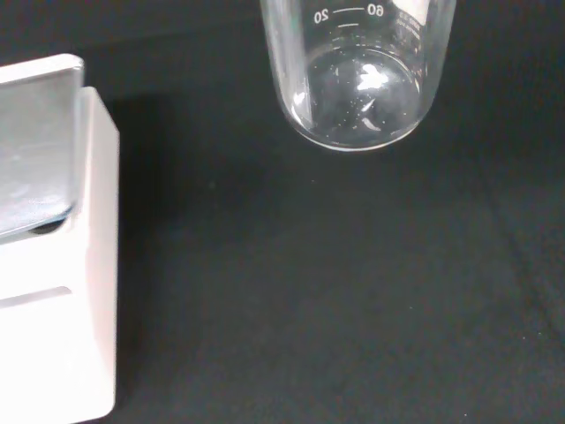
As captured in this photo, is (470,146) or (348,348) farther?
(470,146)

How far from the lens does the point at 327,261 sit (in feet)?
1.152

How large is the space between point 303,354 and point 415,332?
6.8 cm

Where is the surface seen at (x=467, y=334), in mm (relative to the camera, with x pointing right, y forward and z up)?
(107, 318, -71)

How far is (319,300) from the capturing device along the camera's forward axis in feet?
1.107

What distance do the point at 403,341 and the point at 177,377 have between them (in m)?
0.135

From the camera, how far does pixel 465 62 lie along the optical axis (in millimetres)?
437

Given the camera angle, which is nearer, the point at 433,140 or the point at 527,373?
the point at 527,373

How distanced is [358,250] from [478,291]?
76mm

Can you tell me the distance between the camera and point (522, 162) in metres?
0.379

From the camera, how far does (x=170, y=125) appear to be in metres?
0.432

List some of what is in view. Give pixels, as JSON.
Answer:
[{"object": "beaker", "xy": [358, 75]}]

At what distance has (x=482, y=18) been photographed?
465 mm

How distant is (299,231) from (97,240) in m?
0.129

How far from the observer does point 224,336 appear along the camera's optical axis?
33.1 centimetres

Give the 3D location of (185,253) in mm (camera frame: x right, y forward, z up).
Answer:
(-67, 364, -27)

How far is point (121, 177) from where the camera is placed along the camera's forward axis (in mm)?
407

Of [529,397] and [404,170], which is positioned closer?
[529,397]
